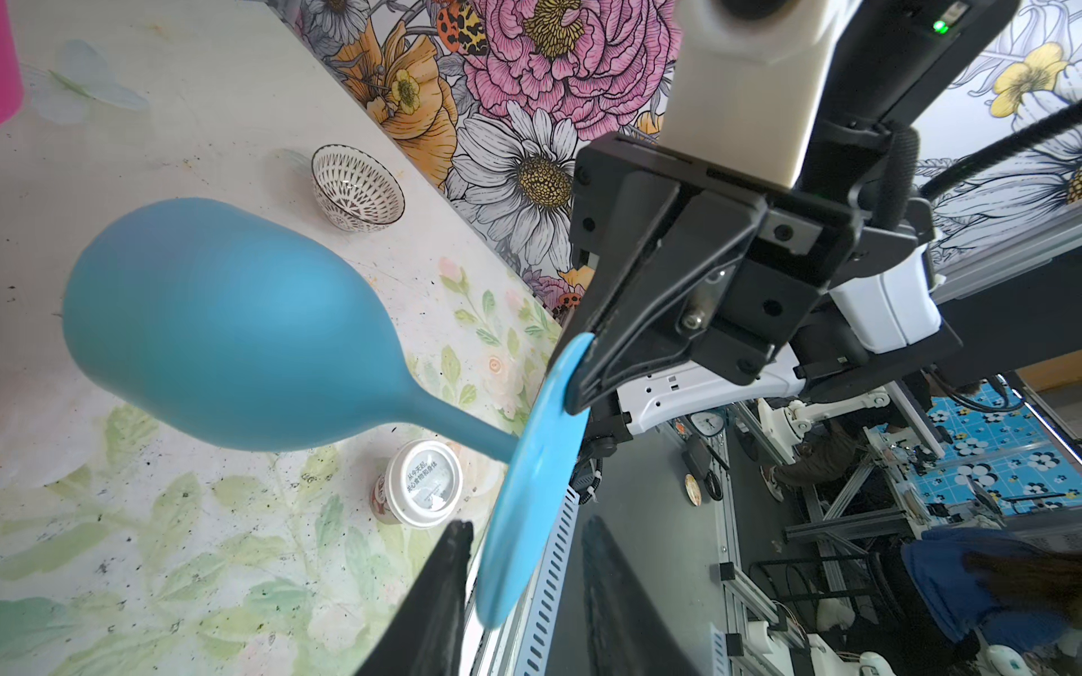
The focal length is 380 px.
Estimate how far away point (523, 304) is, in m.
0.696
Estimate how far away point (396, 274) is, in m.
0.527
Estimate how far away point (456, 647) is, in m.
0.071
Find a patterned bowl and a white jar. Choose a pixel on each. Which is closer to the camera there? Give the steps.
Patterned bowl: pixel (358, 191), depth ≈ 52.1 cm
White jar: pixel (418, 487), depth ≈ 34.3 cm
Compare the depths: 34.3 < 52.1
Closer: white jar
